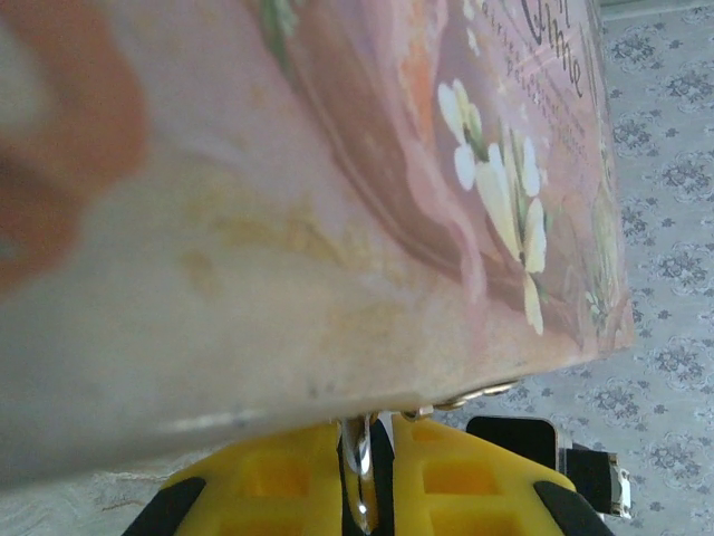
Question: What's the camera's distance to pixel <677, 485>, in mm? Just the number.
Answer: 519

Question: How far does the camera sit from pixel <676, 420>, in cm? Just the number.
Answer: 52.5

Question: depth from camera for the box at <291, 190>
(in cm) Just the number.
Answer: 4.6

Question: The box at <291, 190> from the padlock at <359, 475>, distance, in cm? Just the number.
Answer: 4.7

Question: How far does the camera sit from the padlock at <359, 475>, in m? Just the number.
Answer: 0.069

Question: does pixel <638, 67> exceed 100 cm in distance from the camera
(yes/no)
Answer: no

